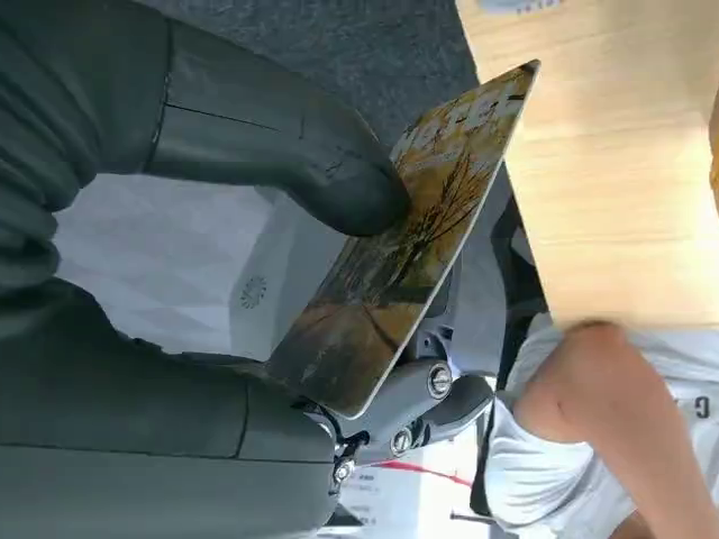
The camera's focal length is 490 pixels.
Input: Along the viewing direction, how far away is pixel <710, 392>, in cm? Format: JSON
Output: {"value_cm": 68.8}
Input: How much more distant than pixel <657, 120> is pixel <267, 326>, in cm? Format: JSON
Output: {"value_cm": 94.8}
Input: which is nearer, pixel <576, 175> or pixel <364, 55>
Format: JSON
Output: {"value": "pixel <576, 175>"}
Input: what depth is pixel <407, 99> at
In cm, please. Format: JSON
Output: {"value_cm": 128.2}
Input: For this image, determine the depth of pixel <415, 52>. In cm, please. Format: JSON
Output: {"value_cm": 113.4}
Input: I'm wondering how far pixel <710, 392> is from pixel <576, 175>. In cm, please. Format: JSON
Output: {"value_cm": 60.1}
